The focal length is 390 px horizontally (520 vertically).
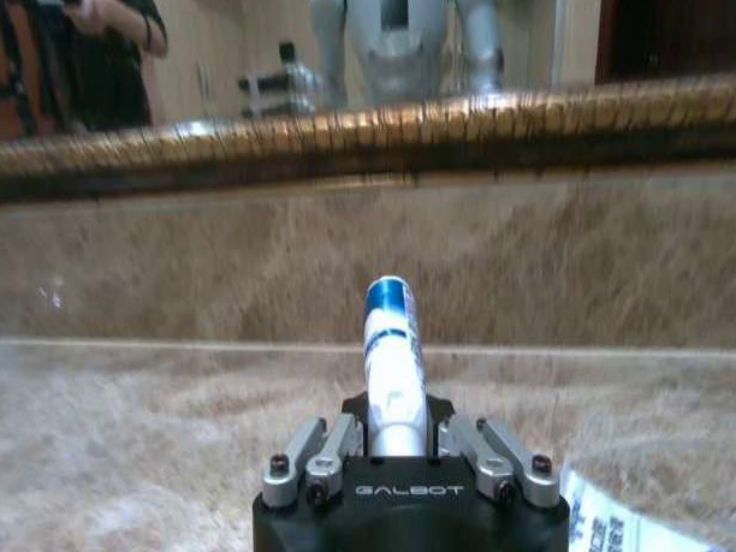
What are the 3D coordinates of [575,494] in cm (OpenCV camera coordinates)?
(12.3, 9.7, 22.7)

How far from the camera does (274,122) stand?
367 millimetres

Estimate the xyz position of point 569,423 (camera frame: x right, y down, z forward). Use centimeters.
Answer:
(15.1, 8.3, 28.8)

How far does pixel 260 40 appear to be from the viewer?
2.515 m

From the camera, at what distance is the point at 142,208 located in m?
0.424

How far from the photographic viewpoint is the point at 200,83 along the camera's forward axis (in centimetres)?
222.4

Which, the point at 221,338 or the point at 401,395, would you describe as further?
the point at 221,338

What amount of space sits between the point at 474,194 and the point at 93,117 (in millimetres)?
1440

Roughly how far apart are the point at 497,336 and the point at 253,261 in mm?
252

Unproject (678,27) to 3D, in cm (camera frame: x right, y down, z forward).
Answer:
(84.1, -50.5, 104.4)

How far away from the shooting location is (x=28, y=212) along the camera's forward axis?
1.502 ft

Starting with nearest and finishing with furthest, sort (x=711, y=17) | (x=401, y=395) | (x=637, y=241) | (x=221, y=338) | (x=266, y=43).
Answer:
(x=401, y=395), (x=637, y=241), (x=221, y=338), (x=711, y=17), (x=266, y=43)

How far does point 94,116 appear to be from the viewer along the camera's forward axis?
132.3 centimetres

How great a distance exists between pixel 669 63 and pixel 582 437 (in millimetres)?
1193

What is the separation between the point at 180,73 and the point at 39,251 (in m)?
1.893

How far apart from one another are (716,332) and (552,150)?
185 millimetres

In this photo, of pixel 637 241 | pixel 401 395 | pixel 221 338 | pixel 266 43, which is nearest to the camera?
pixel 401 395

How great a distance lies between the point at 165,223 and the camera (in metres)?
0.423

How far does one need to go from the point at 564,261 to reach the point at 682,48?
1.047 m

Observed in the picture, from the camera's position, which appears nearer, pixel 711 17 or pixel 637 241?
pixel 637 241

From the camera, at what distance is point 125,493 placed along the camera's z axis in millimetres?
278

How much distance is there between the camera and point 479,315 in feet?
1.213

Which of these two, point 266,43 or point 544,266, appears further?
point 266,43
